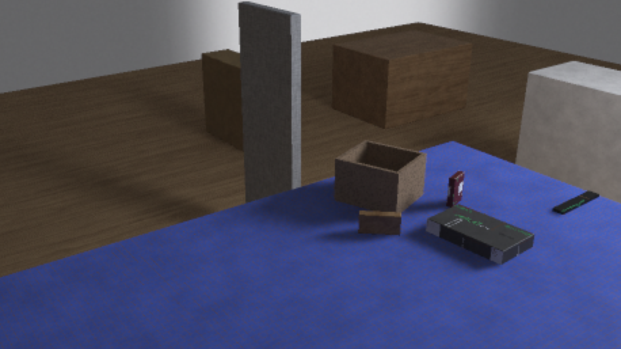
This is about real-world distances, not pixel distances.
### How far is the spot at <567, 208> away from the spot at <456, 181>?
180 millimetres

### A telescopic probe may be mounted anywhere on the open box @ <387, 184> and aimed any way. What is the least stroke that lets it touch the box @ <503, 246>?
61 millimetres

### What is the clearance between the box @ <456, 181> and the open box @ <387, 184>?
50 millimetres

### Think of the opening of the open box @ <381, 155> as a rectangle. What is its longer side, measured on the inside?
101 millimetres

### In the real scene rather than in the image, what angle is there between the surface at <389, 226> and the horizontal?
90 degrees

